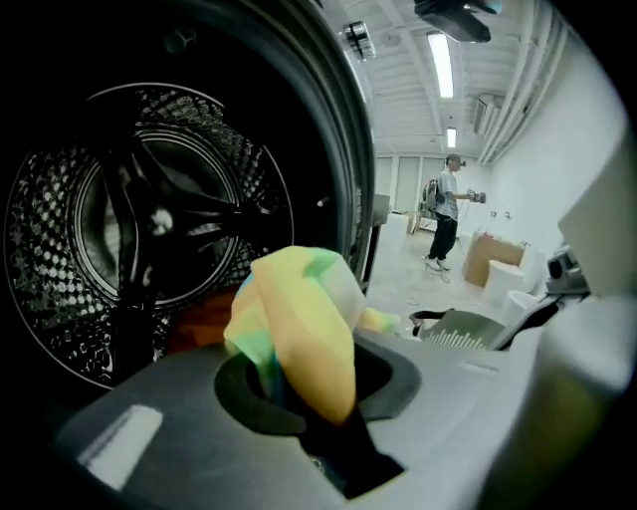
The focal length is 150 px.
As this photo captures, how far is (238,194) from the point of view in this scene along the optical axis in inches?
17.58

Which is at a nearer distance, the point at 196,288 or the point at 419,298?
the point at 196,288

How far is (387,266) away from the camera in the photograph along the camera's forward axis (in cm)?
187.8

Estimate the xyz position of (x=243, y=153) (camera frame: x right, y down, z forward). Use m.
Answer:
(-0.177, -0.248, 0.316)

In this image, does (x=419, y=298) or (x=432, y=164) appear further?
(x=432, y=164)

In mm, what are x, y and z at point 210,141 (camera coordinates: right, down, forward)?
(-290, -311, 313)

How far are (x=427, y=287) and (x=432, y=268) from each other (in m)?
0.617

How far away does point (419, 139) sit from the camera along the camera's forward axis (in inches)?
117.05

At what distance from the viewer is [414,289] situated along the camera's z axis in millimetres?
1378

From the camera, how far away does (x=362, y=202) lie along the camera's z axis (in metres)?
0.206

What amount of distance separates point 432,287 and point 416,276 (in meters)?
0.255

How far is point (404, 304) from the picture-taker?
1176 millimetres

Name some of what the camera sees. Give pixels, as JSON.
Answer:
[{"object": "garment", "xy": [300, 330]}]

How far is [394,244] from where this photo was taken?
2.729m

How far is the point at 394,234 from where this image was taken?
2.707m

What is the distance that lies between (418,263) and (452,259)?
0.883m

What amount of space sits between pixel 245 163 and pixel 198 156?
0.545ft
